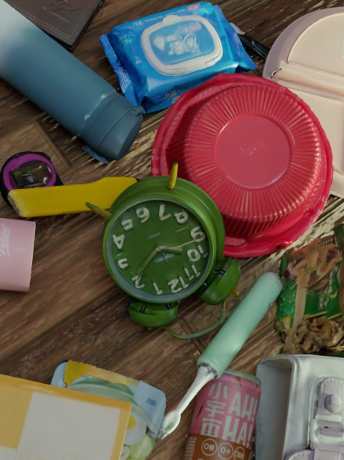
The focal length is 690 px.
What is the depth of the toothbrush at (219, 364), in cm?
62.0
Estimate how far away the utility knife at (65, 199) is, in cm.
66.0
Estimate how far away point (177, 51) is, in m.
0.709
